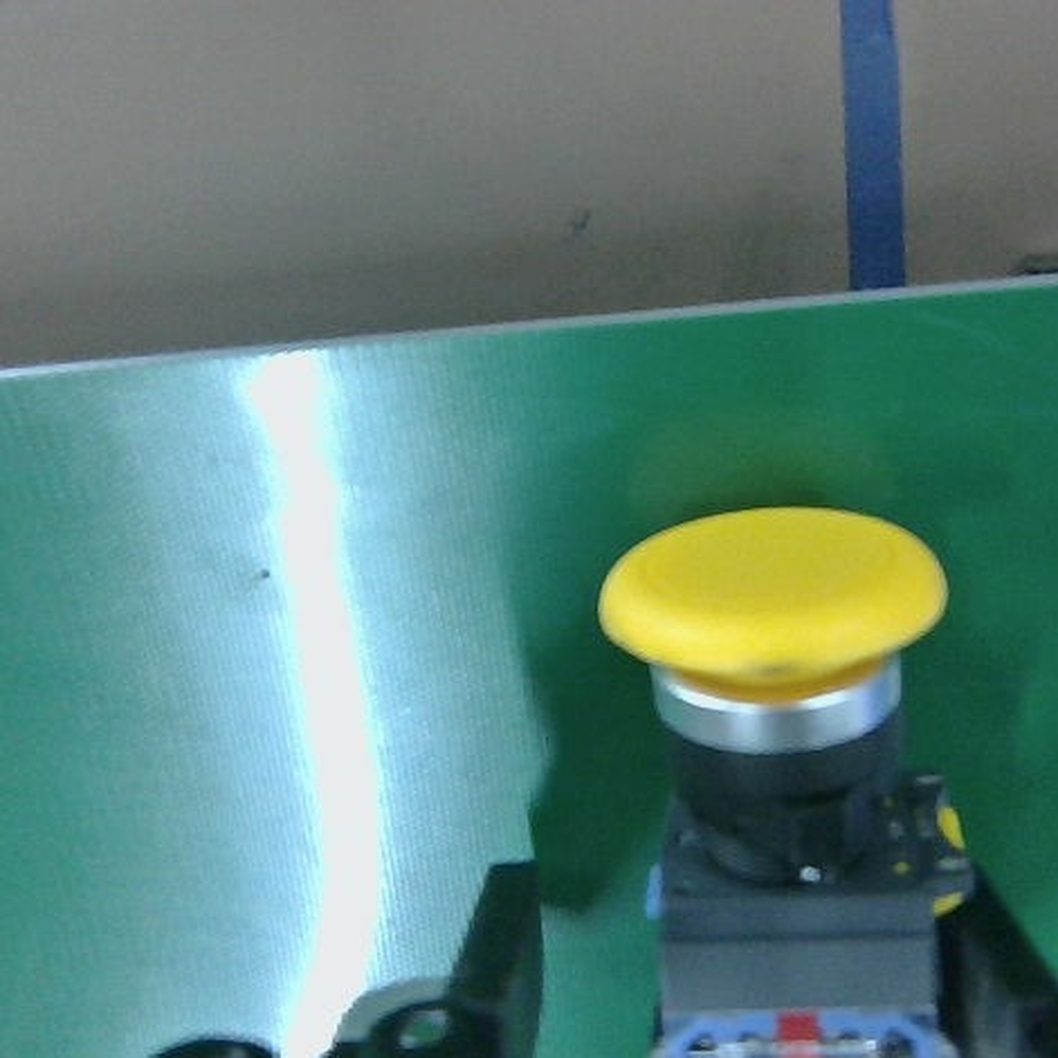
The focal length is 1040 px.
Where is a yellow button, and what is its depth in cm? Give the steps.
Pixel: (753, 600)
Opposite edges: (600, 602), (944, 602)
Apparent span = 944 − 600 = 344 px
Actual span ≈ 4.0 cm
Depth = focal length × actual span / apparent span = 1040 × 4.0 / 344 = 12.1 cm
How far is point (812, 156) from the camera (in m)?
0.194
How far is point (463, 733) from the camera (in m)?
0.152
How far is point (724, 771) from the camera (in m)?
0.118
